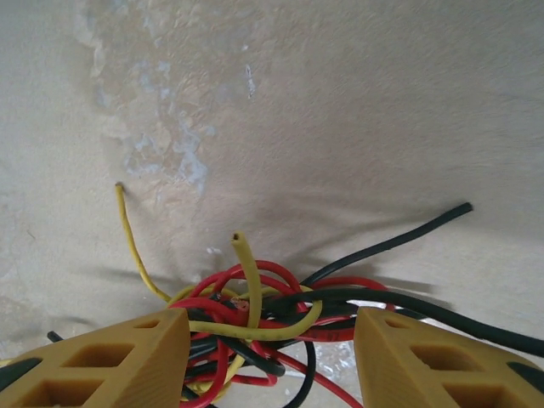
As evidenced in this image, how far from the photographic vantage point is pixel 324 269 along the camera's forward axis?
5.30 inches

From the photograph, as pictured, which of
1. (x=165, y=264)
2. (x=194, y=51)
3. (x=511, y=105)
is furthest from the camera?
(x=165, y=264)

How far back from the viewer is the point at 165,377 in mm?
77

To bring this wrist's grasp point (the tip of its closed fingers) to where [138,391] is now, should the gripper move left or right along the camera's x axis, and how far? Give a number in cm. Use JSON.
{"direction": "left", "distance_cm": 2.6}

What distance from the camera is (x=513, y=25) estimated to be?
10.2 centimetres

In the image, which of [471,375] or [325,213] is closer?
[471,375]

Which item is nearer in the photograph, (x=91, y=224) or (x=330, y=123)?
(x=330, y=123)

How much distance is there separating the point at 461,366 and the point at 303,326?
0.047 metres

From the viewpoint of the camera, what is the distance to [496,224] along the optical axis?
117 millimetres

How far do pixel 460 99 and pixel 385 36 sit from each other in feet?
0.107

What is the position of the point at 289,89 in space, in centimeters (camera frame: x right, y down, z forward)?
(0.7, -4.2, 12.5)

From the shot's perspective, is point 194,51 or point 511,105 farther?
point 194,51

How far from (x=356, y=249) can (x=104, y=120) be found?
0.405ft

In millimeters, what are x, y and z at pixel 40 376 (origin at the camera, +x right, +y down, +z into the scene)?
(-41, 31, 60)

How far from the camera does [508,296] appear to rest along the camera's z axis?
12.1 cm

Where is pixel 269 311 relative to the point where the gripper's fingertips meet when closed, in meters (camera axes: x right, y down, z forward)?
(-0.001, 0.006, 0.029)

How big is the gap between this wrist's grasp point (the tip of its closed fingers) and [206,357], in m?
0.047

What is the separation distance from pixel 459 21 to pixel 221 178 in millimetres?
101

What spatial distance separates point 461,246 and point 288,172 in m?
0.070

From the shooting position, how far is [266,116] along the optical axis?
13.0 cm

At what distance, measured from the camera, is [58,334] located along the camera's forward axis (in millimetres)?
193

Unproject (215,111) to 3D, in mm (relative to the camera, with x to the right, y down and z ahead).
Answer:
(-22, -36, 135)

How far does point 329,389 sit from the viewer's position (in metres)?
0.145

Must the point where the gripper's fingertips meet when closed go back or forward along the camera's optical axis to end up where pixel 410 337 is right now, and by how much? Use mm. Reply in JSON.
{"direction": "back", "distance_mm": 21}

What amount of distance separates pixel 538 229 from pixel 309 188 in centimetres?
8.0

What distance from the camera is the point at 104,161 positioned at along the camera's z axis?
0.156 meters

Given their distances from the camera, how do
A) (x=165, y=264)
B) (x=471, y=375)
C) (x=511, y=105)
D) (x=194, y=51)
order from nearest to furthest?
(x=471, y=375)
(x=511, y=105)
(x=194, y=51)
(x=165, y=264)
